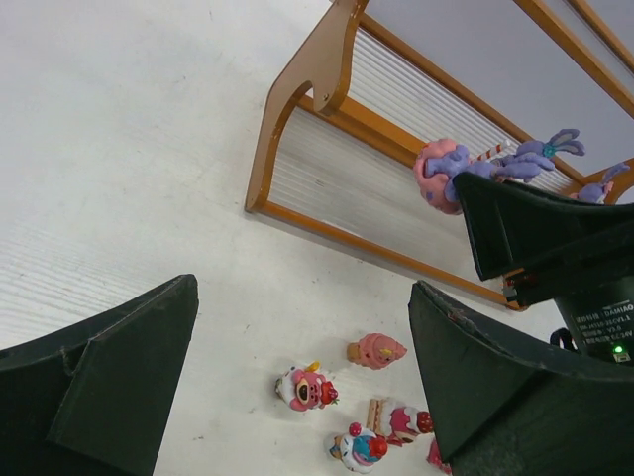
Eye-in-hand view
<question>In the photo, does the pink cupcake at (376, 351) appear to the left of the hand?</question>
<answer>no</answer>
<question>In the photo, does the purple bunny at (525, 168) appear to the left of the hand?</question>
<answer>no</answer>
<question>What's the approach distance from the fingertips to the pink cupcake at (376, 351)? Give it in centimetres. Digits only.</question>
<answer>8.5</answer>
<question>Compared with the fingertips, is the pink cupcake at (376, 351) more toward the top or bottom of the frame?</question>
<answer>bottom</answer>
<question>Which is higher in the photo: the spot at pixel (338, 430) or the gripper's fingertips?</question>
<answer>the gripper's fingertips</answer>
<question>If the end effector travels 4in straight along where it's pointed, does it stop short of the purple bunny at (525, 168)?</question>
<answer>yes</answer>
